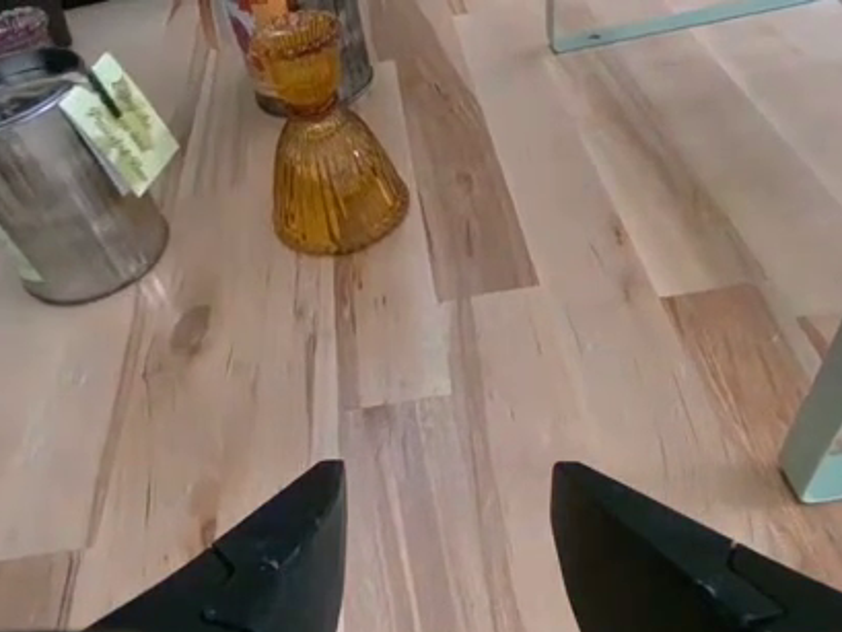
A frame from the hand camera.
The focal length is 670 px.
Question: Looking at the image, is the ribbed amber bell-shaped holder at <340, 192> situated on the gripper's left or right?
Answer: Left

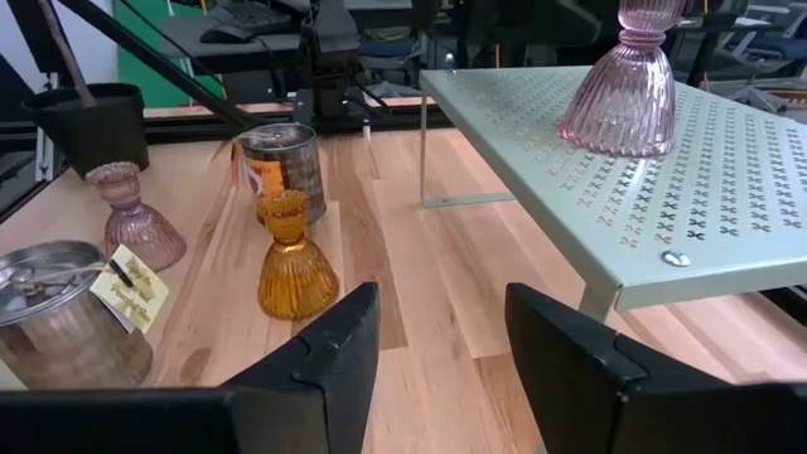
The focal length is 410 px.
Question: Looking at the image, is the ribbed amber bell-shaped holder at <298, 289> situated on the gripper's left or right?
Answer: Left

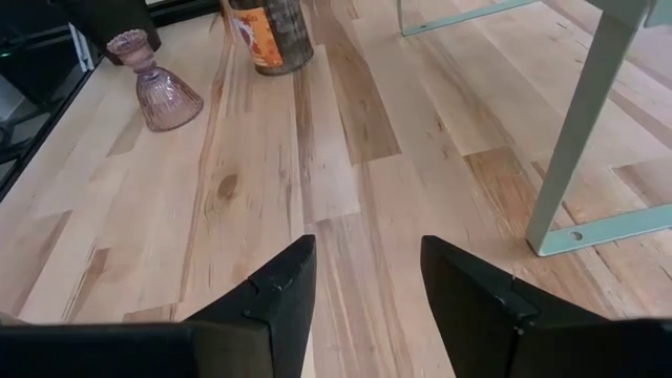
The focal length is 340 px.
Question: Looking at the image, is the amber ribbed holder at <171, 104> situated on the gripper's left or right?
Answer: Left

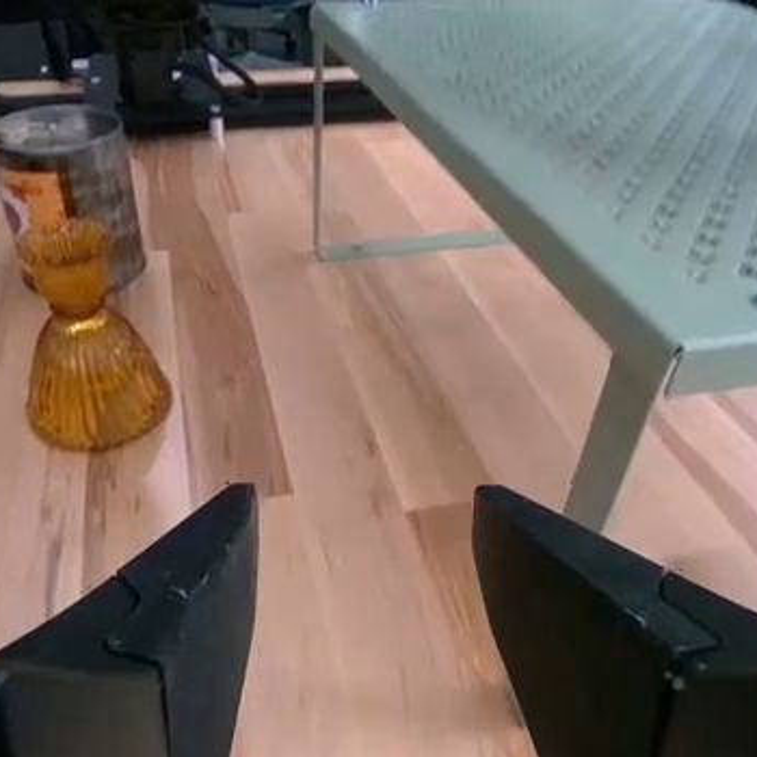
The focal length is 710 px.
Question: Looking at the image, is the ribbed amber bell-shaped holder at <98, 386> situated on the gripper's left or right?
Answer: Left

